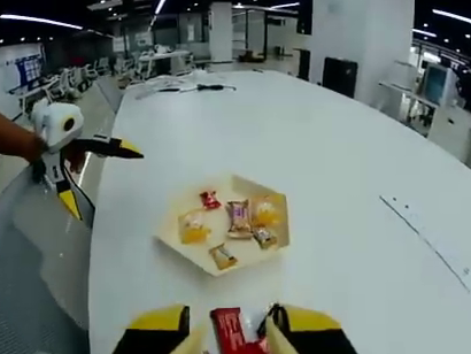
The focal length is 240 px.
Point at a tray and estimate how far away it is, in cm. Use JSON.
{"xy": [231, 187], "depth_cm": 46.6}
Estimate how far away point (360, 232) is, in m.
0.385
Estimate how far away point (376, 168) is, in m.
0.559
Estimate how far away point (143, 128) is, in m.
0.772
